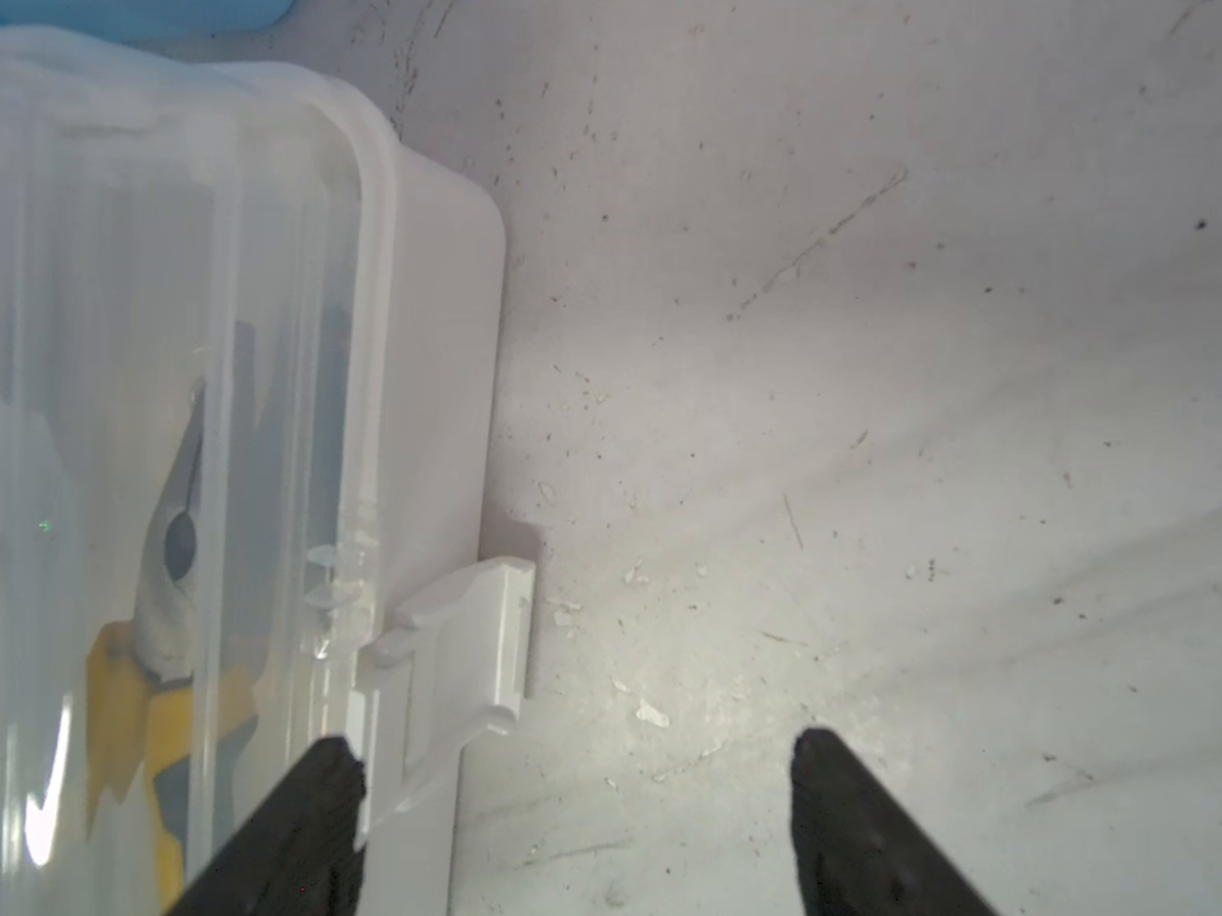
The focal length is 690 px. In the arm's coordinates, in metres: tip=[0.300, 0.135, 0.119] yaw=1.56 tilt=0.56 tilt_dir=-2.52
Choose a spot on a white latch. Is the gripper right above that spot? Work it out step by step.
White latch: at (456, 662)
Spot straight below the gripper: (699, 570)
Error right in the picture ≈ -0.056 m
Error up in the picture ≈ -0.020 m
Picture right, in the arm's axes = (cos(yaw), sin(yaw)) = (cos(1.56), sin(1.56)) = (0.011, 1.000)
Picture up, in the arm's axes = (-sin(yaw), cos(yaw)) = (-1.000, 0.011)
Move = error right × picture right + error up × picture up = -0.056 × (0.011, 1.000) + (-0.020) × (-1.000, 0.011) = (0.019, -0.056) m
New position = tip + move = (0.300, 0.135) + (0.019, -0.056) = (0.319, 0.079) m
Length of the move = √(0.019² + (-0.056)²) = 0.059 m
Lined up (within 0.02 m)? 0.059 ≥ 0.02, so no
